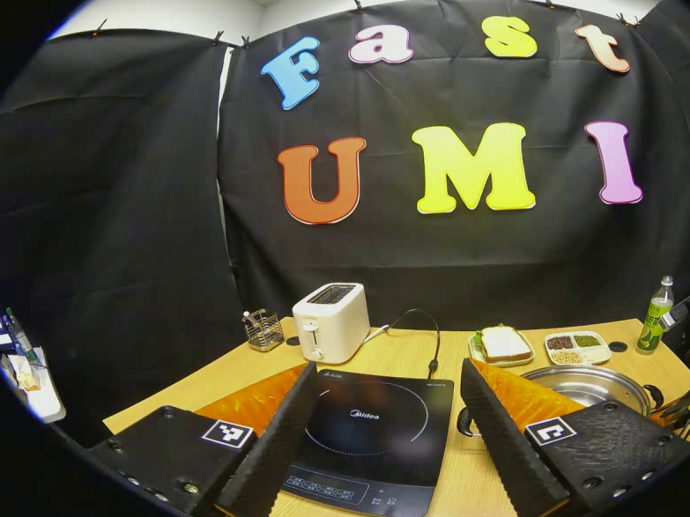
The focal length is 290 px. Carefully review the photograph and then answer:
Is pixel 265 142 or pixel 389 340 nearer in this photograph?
pixel 389 340

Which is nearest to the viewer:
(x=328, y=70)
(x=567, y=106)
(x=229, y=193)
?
(x=567, y=106)

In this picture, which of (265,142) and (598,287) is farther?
(265,142)

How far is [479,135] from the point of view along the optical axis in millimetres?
640

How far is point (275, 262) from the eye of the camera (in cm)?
93.9

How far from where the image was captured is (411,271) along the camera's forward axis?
0.787 m

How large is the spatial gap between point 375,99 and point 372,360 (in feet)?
2.717

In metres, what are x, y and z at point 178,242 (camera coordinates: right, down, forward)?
(-0.566, -0.051, 0.829)

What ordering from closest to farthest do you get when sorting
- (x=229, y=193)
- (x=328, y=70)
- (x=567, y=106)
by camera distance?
(x=567, y=106)
(x=328, y=70)
(x=229, y=193)

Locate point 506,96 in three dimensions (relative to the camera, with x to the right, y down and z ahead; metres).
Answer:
(0.440, -0.534, 0.583)

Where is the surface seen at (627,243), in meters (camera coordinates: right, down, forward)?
(0.803, -0.037, 0.501)

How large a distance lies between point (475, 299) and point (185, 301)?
92.4 cm

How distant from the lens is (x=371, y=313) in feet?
2.812

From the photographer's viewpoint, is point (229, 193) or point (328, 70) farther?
point (229, 193)

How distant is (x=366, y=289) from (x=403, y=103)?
650 millimetres

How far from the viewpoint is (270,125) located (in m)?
0.872

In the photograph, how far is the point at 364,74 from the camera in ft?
2.371

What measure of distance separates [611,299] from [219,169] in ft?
4.762

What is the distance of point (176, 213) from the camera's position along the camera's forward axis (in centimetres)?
81.8

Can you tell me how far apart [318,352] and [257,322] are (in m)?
0.175

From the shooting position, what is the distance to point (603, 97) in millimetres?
433

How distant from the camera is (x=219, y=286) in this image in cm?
95.2

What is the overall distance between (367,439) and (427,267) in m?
0.560
